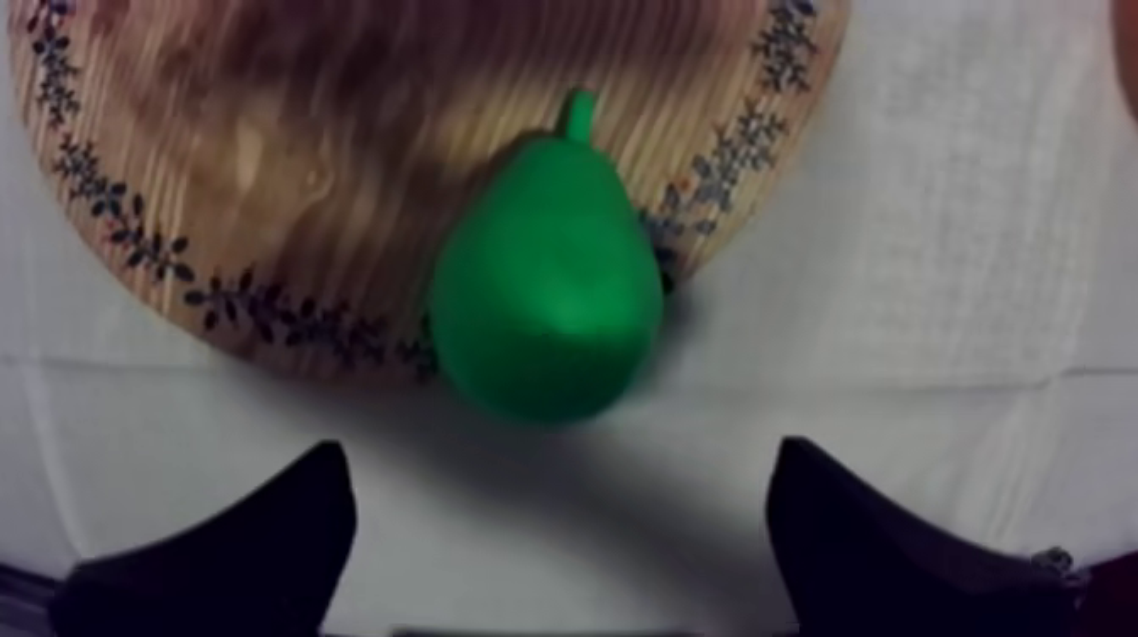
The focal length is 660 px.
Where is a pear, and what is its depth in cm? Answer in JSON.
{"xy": [544, 292], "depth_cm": 14.7}
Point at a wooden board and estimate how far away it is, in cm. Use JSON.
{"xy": [254, 151], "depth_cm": 19.1}
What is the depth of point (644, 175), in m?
0.200
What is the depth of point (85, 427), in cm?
21.6
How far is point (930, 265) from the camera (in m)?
0.230
